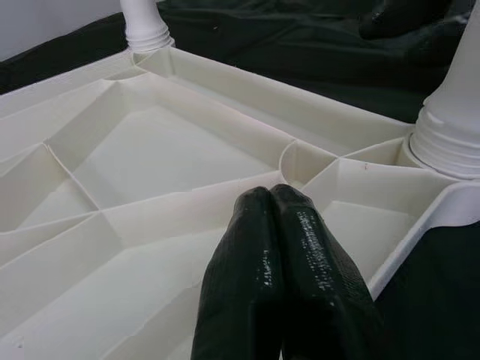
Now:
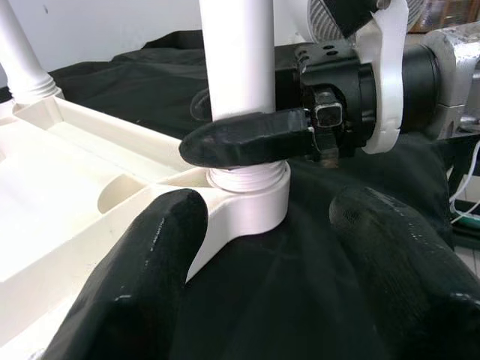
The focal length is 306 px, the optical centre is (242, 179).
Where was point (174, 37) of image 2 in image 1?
out of view
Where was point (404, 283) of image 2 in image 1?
on the gripper
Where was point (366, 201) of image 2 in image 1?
on the gripper
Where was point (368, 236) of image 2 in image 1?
on the gripper
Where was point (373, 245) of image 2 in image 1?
on the gripper
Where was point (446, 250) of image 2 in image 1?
on the gripper
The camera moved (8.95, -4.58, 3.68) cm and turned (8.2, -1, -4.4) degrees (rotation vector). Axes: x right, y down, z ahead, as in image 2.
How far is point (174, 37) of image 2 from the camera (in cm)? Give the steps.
Match in image 1: out of view, so can't triangulate
Depth by eye ≈ 68.0 cm
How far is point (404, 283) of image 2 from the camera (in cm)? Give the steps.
Match in image 1: it moves with the camera, so can't triangulate
Depth by eye ≈ 6.2 cm
